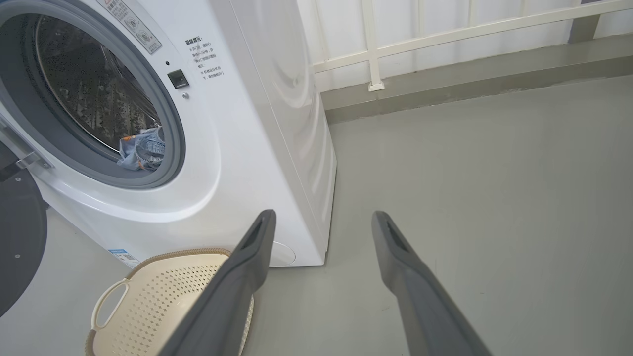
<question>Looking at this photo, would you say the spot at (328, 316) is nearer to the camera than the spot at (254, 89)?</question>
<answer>no</answer>
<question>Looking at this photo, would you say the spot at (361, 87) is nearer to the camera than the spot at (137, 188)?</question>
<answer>no</answer>
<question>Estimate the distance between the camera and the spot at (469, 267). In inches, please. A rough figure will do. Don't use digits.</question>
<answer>seventeen inches</answer>
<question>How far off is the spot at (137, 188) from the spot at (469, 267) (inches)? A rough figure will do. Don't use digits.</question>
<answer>twenty-five inches</answer>
